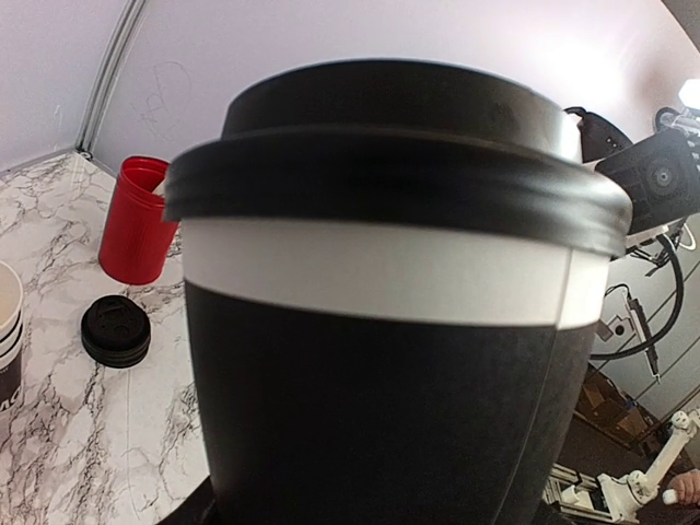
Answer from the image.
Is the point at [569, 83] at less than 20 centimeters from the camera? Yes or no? no
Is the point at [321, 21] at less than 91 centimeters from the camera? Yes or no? yes
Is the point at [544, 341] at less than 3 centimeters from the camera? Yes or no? no
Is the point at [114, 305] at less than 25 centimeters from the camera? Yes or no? no
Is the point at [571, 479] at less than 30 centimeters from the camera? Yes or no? no
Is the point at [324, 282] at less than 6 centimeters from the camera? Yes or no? yes
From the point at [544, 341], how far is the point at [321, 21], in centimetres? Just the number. 66.1
